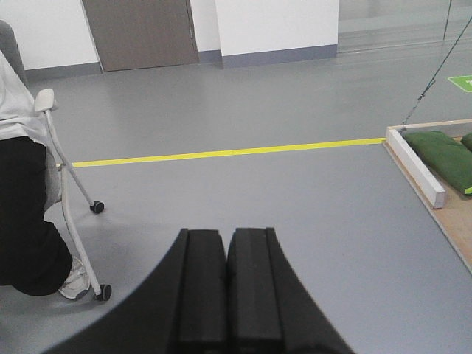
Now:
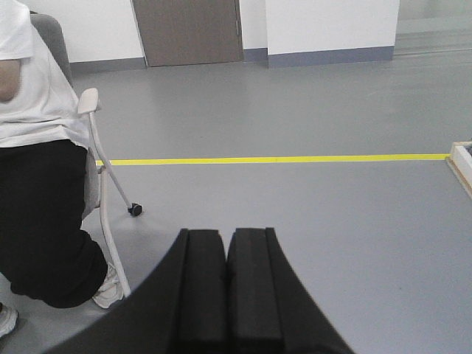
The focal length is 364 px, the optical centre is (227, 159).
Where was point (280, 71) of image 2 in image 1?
[234, 71]
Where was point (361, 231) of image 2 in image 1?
[310, 210]
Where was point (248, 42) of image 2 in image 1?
[201, 44]
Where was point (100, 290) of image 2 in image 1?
[66, 282]
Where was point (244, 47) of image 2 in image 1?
[198, 49]
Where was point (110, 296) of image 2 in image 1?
[76, 286]
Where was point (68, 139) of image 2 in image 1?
[27, 136]
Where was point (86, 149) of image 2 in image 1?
[45, 146]
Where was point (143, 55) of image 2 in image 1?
[98, 60]
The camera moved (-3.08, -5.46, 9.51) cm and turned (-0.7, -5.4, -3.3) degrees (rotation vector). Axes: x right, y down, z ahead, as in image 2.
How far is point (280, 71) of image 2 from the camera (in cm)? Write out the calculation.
In image 1: (234, 71)
Lens distortion: small
Corrected for the turn = (234, 71) rotated by (0.7, 5.4, 3.3) degrees = (274, 67)
Parallax in x = 274 - 280 = -6 px, too small to triangulate
Depth ≈ 292.3 cm
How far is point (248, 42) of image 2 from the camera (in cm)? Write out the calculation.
In image 1: (201, 44)
Lens distortion: small
Corrected for the turn = (201, 44) rotated by (0.7, 5.4, 3.3) degrees = (242, 39)
Parallax in x = 242 - 248 = -6 px, too small to triangulate
Depth ≈ 320.2 cm
